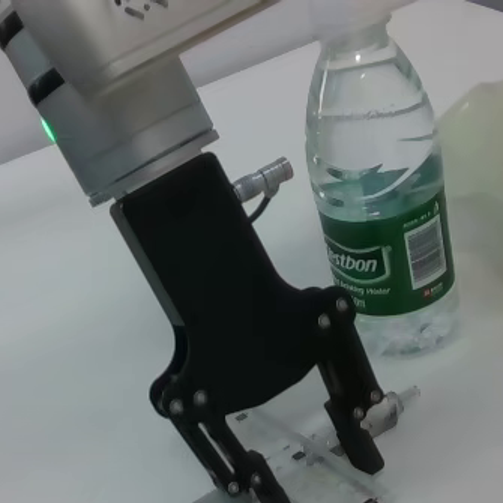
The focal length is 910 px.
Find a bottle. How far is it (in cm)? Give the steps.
Position in the image: (376, 173)
Opposite edges: (311, 183), (441, 168)
Apparent size = sqrt((441 - 311)^2 + (183 - 168)^2) = 131 px
Real size ≈ 5.7 cm
Distance from the camera = focal length * real size / apparent size = 910 * 5.7 / 131 = 39.6 cm
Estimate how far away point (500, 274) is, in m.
0.49
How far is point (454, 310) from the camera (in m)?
0.45
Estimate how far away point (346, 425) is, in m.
0.37
